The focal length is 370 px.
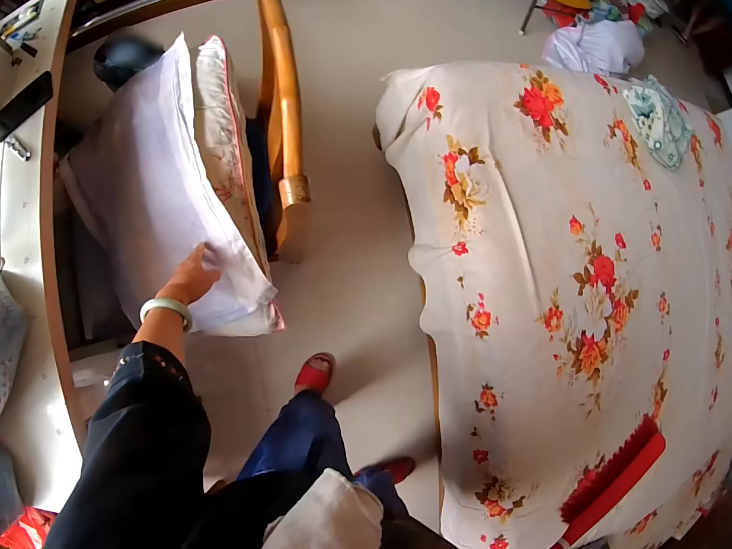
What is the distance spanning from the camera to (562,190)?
2.623 ft

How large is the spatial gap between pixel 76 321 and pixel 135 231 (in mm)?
608

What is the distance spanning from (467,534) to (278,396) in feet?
2.591

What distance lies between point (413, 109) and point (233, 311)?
2.144 feet

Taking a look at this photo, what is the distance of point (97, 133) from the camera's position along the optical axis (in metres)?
0.617

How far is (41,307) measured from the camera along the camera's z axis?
0.397 meters

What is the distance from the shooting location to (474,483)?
849 millimetres

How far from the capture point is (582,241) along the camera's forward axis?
815mm

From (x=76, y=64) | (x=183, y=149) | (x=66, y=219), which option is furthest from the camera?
(x=76, y=64)

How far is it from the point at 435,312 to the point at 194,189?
2.177 feet

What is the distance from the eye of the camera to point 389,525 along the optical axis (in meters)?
0.253

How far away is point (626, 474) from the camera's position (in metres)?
0.447

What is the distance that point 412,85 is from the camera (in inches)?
31.96

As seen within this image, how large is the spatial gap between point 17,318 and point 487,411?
3.231 ft

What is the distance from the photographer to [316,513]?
7.54 inches

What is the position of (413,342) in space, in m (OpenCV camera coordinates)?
(0.170, 0.235, 1.257)

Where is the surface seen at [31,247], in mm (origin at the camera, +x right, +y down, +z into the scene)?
(-534, -54, 401)

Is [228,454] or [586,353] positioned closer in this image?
[586,353]

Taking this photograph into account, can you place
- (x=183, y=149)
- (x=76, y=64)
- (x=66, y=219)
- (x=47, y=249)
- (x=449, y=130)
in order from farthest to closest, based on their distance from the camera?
(x=76, y=64) → (x=66, y=219) → (x=449, y=130) → (x=183, y=149) → (x=47, y=249)

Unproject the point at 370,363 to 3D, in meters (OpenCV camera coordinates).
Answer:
(0.018, 0.297, 1.193)

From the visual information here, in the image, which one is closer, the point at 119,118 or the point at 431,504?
the point at 119,118

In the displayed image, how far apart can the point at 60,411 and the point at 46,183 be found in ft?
1.275
